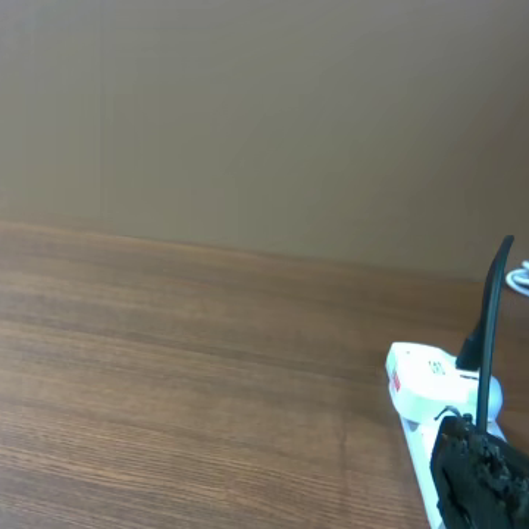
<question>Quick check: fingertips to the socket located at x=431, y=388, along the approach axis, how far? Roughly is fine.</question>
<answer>Close to 7 inches.</answer>
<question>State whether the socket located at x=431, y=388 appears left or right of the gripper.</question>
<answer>Looks like right.</answer>
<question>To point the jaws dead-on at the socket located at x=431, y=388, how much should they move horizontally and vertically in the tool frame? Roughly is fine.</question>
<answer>The gripper should go 6 inches right and 6 inches down.</answer>
